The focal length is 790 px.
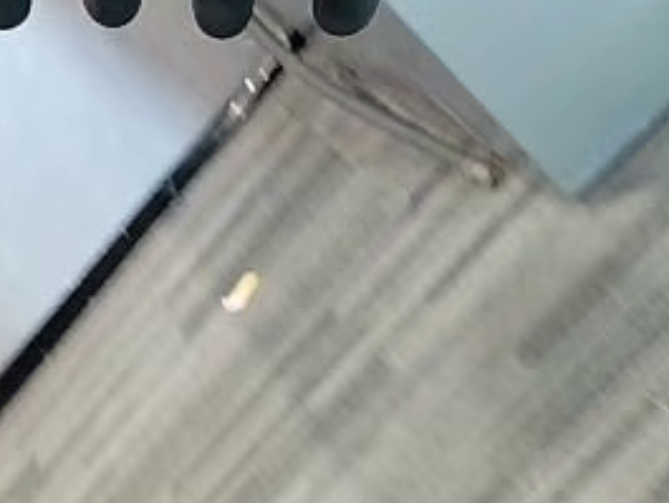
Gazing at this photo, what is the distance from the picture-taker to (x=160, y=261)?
3.661 feet

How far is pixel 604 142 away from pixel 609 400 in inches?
8.78

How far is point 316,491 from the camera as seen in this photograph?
0.850 meters

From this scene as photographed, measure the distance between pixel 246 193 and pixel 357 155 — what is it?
0.170 meters

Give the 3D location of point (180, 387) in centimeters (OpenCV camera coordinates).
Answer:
(-19.4, 17.4, 100.3)

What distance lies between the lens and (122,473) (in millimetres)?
1007

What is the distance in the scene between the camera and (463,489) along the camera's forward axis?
764 millimetres

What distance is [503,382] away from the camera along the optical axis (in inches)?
30.76

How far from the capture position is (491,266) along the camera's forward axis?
83.6 centimetres

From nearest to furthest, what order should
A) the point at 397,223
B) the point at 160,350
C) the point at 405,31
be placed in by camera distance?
the point at 405,31 < the point at 397,223 < the point at 160,350

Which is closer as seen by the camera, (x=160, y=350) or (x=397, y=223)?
(x=397, y=223)

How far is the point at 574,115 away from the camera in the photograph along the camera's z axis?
28.60 inches

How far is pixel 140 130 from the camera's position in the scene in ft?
3.559

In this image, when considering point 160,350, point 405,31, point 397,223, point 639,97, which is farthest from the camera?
point 160,350

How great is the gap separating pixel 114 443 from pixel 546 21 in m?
0.729

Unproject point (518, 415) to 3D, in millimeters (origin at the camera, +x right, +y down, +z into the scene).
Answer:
(155, 142, 762)

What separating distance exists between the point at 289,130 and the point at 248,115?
89 millimetres

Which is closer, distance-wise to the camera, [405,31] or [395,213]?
[405,31]

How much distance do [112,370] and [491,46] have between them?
0.700 metres

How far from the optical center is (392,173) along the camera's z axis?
0.952 m

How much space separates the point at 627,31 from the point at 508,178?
203 millimetres

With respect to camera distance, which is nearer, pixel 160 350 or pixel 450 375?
pixel 450 375

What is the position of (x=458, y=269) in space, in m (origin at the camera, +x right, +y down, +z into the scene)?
(0.121, 0.017, 0.859)
